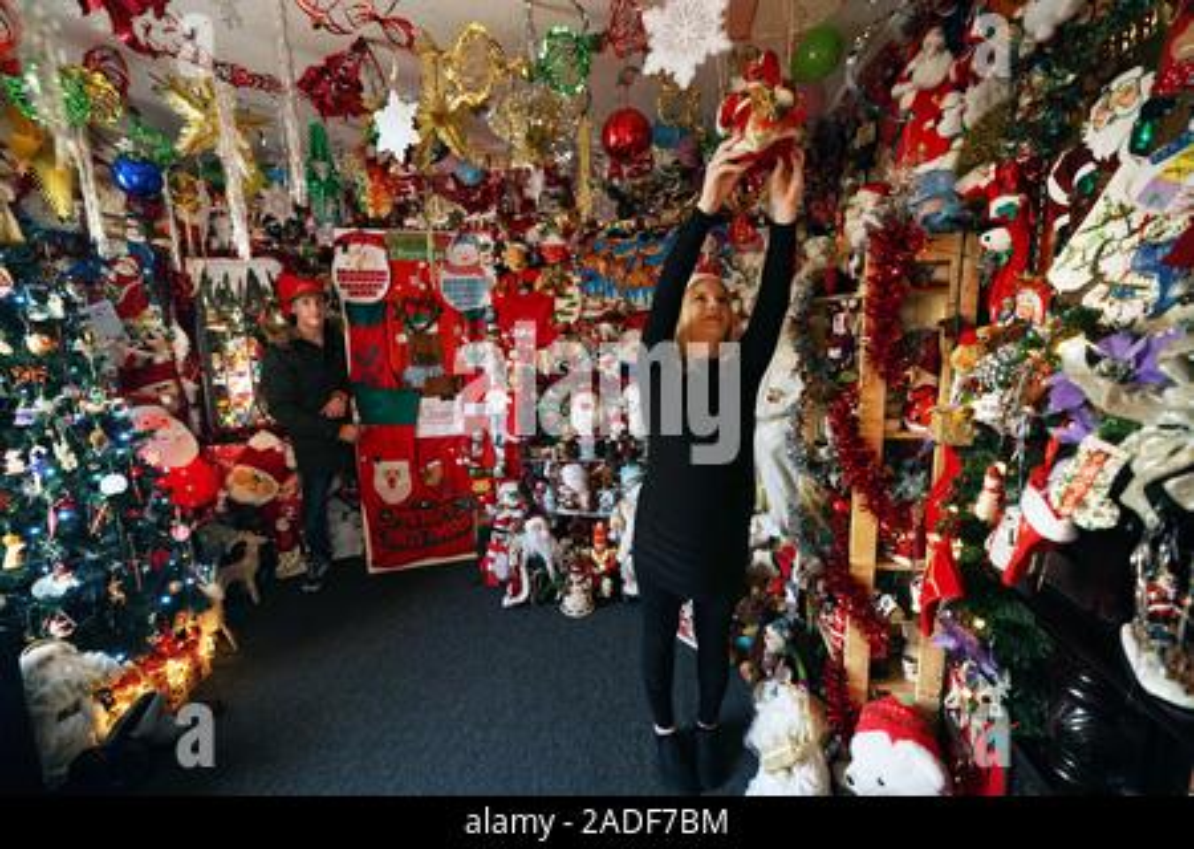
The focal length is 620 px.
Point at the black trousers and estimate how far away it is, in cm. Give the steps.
Position in the image: (667, 651)
Endpoints: (677, 595), (701, 722)
Apparent size = √((701 - 677)² + (722 - 595)²) = 129 px
True size ≈ 34.3 cm
Distance from the camera = focal length × true size / apparent size = 620 × 34.3 / 129 = 164.9 cm
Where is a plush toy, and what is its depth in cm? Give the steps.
Position in the image: (65, 701)
Endpoints: (57, 786), (65, 643)
Apparent size = √((65 - 57)² + (786 - 643)²) = 143 px
True size ≈ 41.4 cm
Distance from the camera = focal length × true size / apparent size = 620 × 41.4 / 143 = 179.5 cm
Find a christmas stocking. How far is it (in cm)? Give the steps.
Position in the image: (940, 550)
Endpoints: (927, 635), (948, 447)
Apparent size = √((948 - 927)² + (635 - 447)²) = 189 px
True size ≈ 42.3 cm
Distance from the camera = focal length × true size / apparent size = 620 × 42.3 / 189 = 138.8 cm
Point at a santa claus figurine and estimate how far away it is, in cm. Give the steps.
Position in the image: (924, 102)
Endpoints: (916, 165), (935, 27)
Apparent size = √((935 - 916)² + (165 - 27)²) = 139 px
True size ≈ 36.2 cm
Distance from the camera = focal length × true size / apparent size = 620 × 36.2 / 139 = 161.5 cm
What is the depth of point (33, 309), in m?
1.916
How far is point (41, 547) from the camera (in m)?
1.907
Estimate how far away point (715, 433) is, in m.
1.461
